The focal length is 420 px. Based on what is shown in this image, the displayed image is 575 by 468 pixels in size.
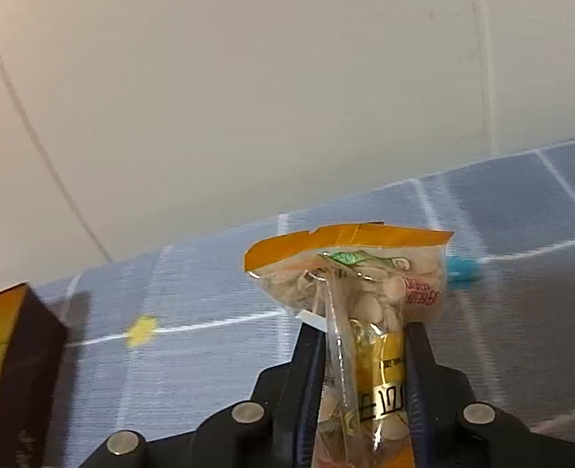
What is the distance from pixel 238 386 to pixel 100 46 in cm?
26.3

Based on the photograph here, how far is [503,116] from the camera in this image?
31.3 centimetres

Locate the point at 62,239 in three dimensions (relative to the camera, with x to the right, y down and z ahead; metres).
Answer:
(-0.241, 0.007, 0.392)

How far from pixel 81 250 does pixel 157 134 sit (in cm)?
16.7

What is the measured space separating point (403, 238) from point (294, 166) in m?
0.245

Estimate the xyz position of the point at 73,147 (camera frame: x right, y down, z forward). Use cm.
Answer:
(-19.5, -7.5, 33.0)

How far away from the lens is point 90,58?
28.2 cm

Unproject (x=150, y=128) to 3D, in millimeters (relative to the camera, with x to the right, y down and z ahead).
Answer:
(-116, -85, 321)

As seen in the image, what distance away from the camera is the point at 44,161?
33.7 centimetres

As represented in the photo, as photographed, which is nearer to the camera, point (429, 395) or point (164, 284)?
point (429, 395)

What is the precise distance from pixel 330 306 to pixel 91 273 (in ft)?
1.045

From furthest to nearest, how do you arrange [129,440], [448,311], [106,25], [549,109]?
[549,109]
[106,25]
[448,311]
[129,440]

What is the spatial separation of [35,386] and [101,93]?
227 millimetres

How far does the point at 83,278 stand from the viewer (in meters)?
0.349

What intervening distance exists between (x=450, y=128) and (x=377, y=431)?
0.292 m

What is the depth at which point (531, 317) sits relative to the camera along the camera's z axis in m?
0.184

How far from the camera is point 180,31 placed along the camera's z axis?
27.3 cm

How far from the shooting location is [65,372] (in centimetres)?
26.8

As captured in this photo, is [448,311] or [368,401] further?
[448,311]

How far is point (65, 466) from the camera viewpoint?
20.4cm

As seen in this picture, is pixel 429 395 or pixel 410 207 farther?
pixel 410 207

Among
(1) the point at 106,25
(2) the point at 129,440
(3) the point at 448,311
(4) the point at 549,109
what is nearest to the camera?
(2) the point at 129,440

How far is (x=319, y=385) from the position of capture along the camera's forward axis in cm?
9.0
